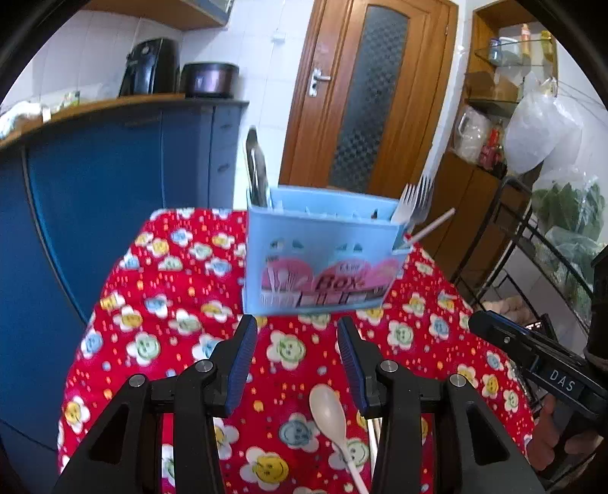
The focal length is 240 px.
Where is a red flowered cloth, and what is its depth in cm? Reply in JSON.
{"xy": [170, 301], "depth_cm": 26.0}
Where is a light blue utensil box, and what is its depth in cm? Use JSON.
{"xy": [317, 251], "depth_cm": 21.6}
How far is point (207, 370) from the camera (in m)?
0.071
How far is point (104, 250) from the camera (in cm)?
45.4
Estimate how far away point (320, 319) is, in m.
0.263
